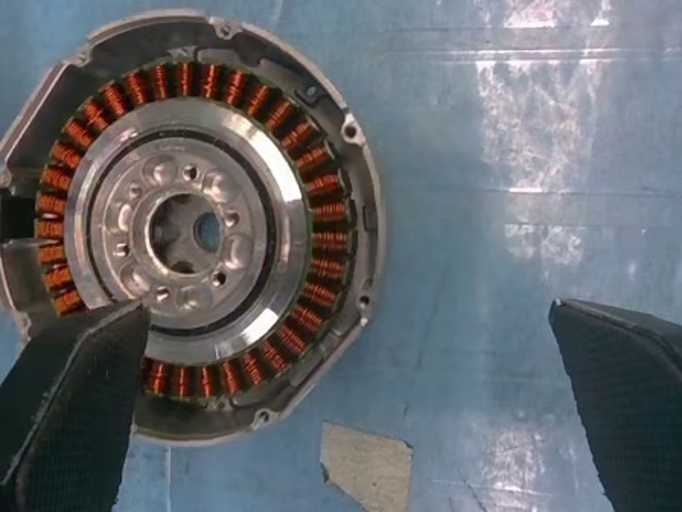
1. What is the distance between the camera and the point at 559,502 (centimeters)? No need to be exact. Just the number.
15
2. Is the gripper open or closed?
It is open.
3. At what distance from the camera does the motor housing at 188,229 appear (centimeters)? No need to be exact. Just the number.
14
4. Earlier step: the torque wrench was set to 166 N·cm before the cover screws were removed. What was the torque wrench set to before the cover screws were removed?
It was set to 166 N·cm.
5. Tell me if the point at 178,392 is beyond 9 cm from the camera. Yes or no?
Yes.
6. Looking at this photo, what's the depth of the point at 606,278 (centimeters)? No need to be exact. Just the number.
15
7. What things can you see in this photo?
There is a round metal housing with copper coils, a tan scrap, a worn blue surface and two dark gripper fingers.
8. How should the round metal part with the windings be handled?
Hold it by its solid metal outer rim and avoid pressing on or scraping the windings.
